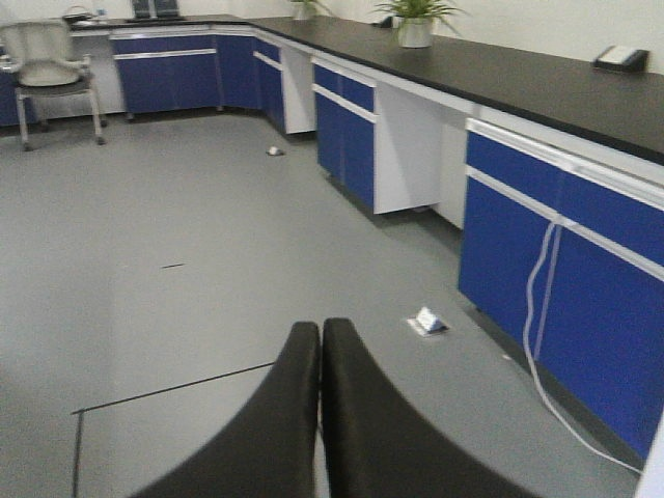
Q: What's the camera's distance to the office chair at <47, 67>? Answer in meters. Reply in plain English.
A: Roughly 3.41 metres.
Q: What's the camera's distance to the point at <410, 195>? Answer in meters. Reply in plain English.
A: Roughly 2.37 metres.
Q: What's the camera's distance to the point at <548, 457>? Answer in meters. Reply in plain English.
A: Roughly 1.24 metres.
